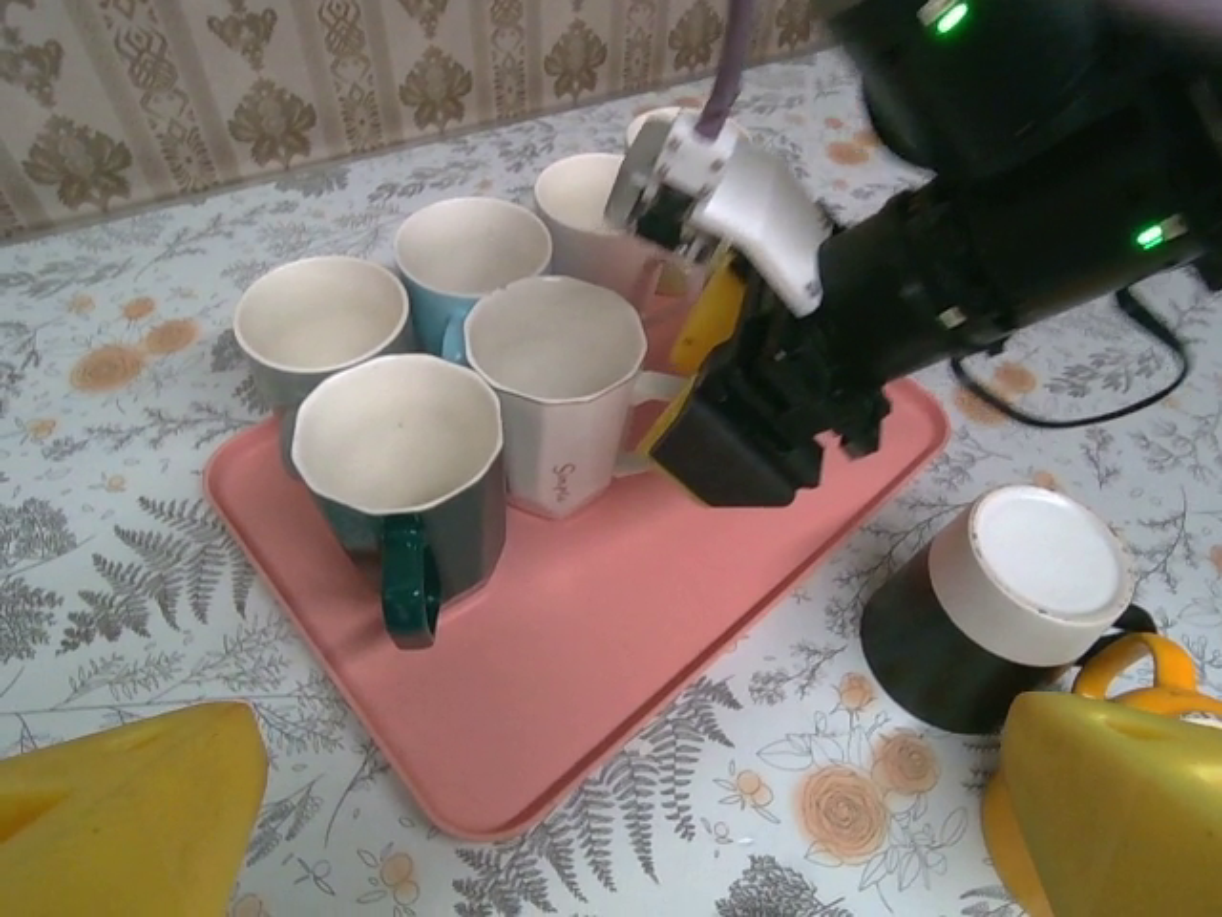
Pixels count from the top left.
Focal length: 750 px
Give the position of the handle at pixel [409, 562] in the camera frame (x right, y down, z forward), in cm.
-7.7, 3.8, 27.5
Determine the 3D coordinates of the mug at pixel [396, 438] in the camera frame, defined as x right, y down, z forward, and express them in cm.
-9.8, -0.9, 33.0
